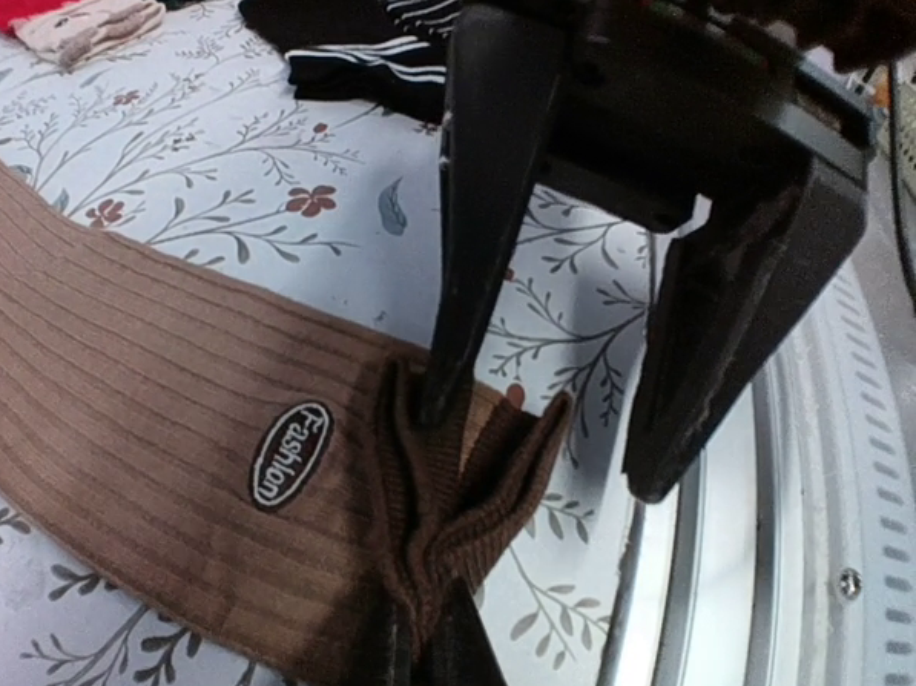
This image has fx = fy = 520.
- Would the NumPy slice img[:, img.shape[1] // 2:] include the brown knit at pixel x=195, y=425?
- no
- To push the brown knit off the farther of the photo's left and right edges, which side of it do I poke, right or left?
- left
